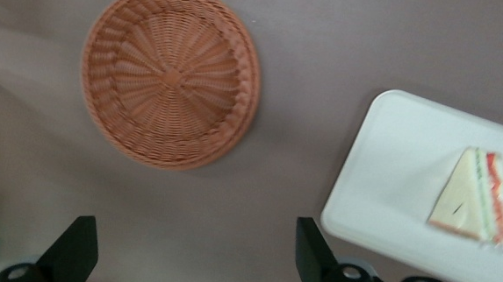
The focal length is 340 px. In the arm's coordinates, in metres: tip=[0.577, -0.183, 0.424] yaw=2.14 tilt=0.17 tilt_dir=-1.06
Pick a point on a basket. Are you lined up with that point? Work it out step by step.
Basket: pixel (168, 73)
Going straight down, the gripper lands at: (255, 109)
Error right in the picture ≈ -0.149 m
Error up in the picture ≈ 0.056 m
Picture right, in the arm's axes = (cos(yaw), sin(yaw)) = (cos(2.14), sin(2.14)) = (-0.539, 0.842)
Picture up, in the arm's axes = (-sin(yaw), cos(yaw)) = (-0.842, -0.539)
Move = error right * picture right + error up * picture up = -0.149 * (-0.539, 0.842) + 0.056 * (-0.842, -0.539) = (0.033, -0.156) m
Goal = tip + move = (0.577, -0.183) + (0.033, -0.156) = (0.610, -0.339) m
Length of the move = sqrt(0.033^2 + (-0.156)^2) = 0.159 m
Lined up (within 0.02 m)? 0.159 >= 0.02, so no
